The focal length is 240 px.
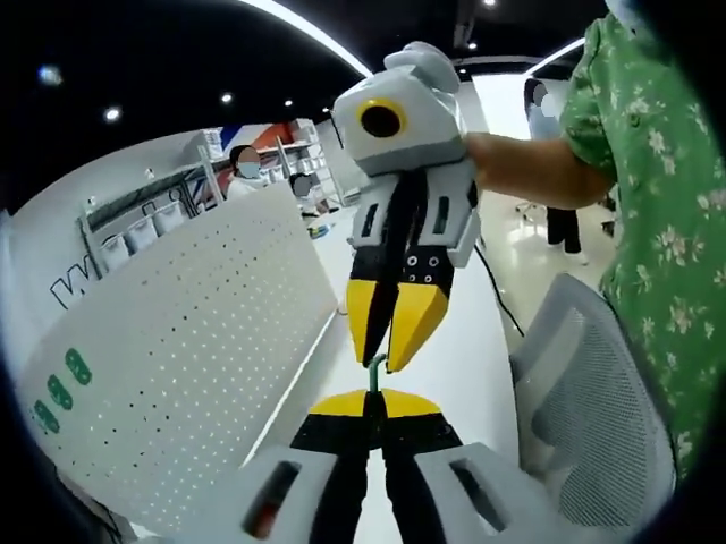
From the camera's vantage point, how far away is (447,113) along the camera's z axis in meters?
0.11

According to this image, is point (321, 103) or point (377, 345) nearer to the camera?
point (377, 345)

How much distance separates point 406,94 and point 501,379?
0.40m

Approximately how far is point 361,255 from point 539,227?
10.484ft

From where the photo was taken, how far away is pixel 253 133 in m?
3.34

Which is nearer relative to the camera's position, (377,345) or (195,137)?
(377,345)

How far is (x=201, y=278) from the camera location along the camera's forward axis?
0.972 feet

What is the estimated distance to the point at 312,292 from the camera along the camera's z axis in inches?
22.35

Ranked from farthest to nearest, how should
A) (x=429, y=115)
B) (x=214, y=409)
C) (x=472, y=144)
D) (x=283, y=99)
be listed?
(x=283, y=99) > (x=214, y=409) > (x=472, y=144) > (x=429, y=115)

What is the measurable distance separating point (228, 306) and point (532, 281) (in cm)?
210.4

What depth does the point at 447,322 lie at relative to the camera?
0.49 metres

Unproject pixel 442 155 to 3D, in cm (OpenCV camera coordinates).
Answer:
(4.5, -7.4, 12.9)

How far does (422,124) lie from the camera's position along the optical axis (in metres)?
0.11

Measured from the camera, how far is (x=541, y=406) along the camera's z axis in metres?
0.24

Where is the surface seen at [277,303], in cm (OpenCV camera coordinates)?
(-18.2, 5.2, 44.9)

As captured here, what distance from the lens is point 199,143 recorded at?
1.91m

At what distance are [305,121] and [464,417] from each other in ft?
18.64

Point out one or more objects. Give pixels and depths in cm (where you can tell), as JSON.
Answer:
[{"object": "white table", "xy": [459, 351], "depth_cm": 40.6}, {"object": "white perforated mounting plate", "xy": [193, 340], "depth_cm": 26.8}, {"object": "small green hook assembly", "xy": [373, 368]}, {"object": "green floral shirt", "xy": [658, 204]}, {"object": "grey mesh chair", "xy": [601, 385]}]
